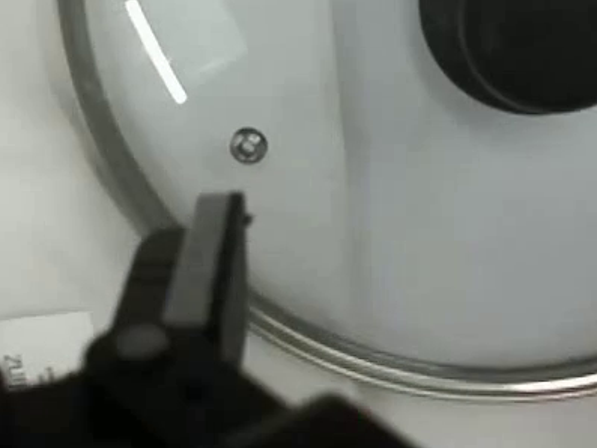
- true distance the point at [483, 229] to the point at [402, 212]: 24mm
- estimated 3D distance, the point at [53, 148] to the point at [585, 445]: 184mm
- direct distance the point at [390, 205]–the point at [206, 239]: 185mm
